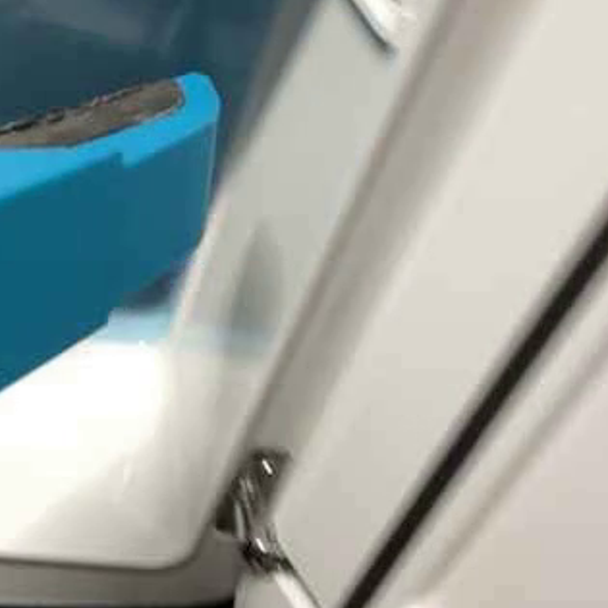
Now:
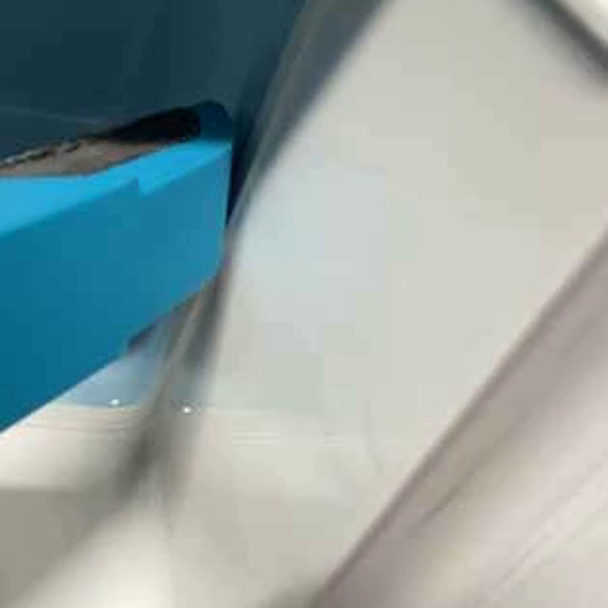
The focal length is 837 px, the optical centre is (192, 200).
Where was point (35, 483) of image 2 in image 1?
[86, 389]
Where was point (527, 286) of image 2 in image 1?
[352, 166]
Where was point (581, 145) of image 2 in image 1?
[373, 89]
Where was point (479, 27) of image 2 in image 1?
[341, 40]
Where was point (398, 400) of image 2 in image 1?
[301, 255]
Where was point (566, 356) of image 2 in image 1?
[378, 208]
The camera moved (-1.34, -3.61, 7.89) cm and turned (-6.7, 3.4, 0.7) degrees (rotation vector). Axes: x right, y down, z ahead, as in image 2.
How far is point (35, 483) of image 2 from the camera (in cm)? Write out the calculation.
In image 1: (86, 389)
Lens distortion: small
Without the rotation = (86, 389) rotated by (6.7, -3.4, -0.7) degrees = (39, 291)
Parallax in y = 291 − 483 = -192 px
Pixels from centre = 291 − 200 = 91 px
Depth = (focal length × move down − pixels from centre × move ahead) / parallax = (837 × (-3.61) − 91 × 7.89) / (-192) = (-3021.57 − 717.99) / (-192) = -3739.56 / (-192) = 19.5 cm
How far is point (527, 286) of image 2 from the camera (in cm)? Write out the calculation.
In image 1: (352, 166)
Lens distortion: small
Without the rotation = (352, 166) rotated by (6.7, -3.4, -0.7) degrees = (302, 66)
Parallax in x = 302 − 527 = -225 px
Pixels from centre = 302 − 192 = 110 px
Depth = (focal length × move right − pixels from centre × move ahead) / parallax = (837 × (-1.34) − 110 × 7.89) / (-225) = (-1121.58 − 867.9) / (-225) = -1989.48 / (-225) = 8.8 cm
